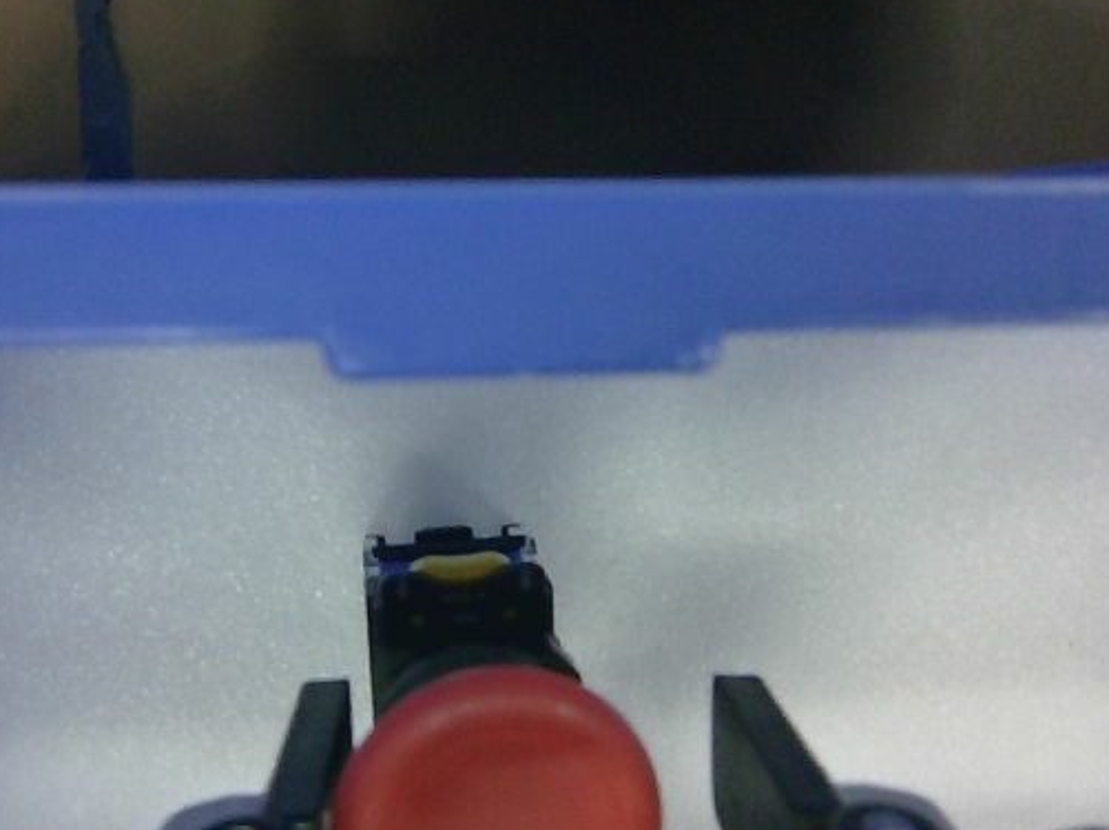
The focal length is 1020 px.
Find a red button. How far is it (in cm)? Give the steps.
Position in the image: (501, 782)
Edge pixels: (341, 780), (654, 780)
Size in pixels = 654 - 341 = 313 px
Real size ≈ 4.0 cm
Distance = focal length * real size / size in pixels = 1020 * 4.0 / 313 = 13.0 cm
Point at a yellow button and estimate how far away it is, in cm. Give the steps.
Position in the image: (441, 567)
Edge pixels: (413, 572), (508, 564)
Size in pixels = sqrt((508 - 413)^2 + (572 - 564)^2) = 95 px
Real size ≈ 1.5 cm
Distance = focal length * real size / size in pixels = 1020 * 1.5 / 95 = 16.1 cm
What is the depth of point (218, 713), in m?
0.198
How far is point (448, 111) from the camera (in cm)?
20.5
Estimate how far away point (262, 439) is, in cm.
19.4
